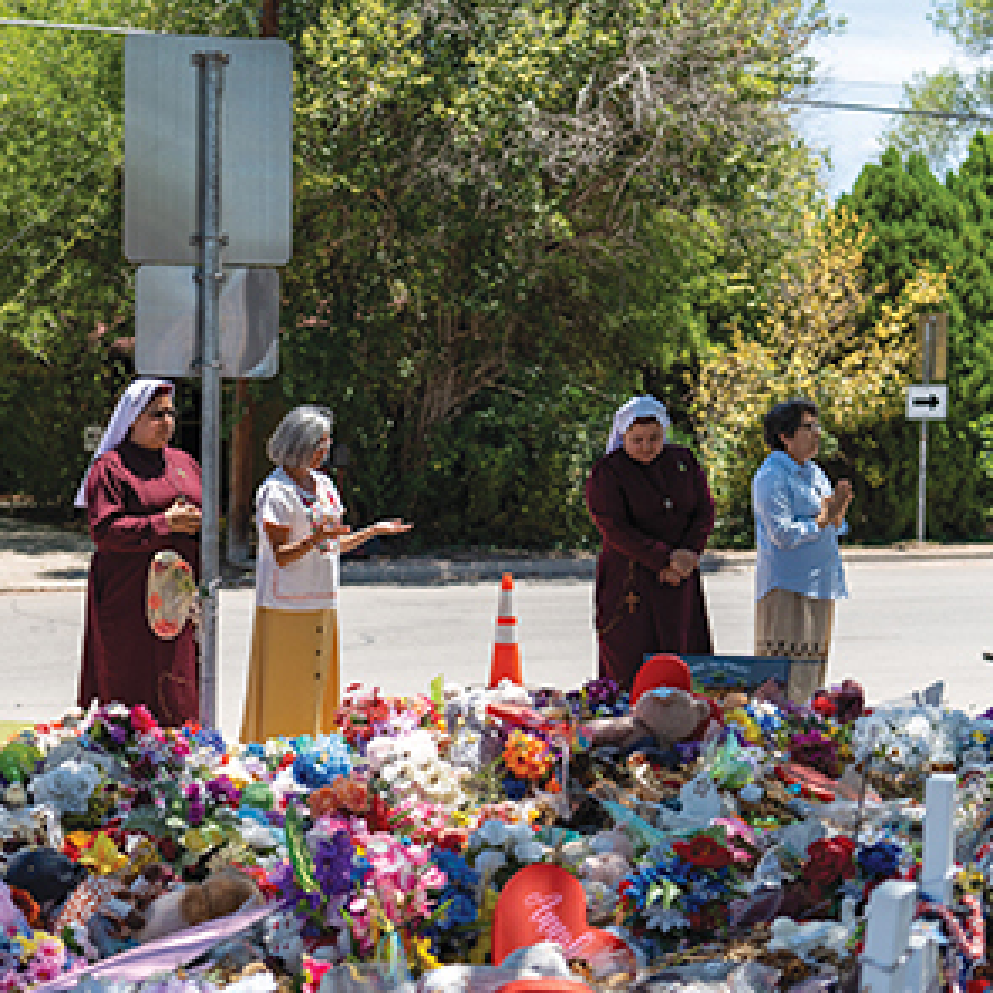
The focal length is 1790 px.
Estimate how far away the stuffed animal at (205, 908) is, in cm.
480.1
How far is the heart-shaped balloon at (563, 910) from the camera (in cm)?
450.4
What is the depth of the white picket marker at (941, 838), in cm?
358.7
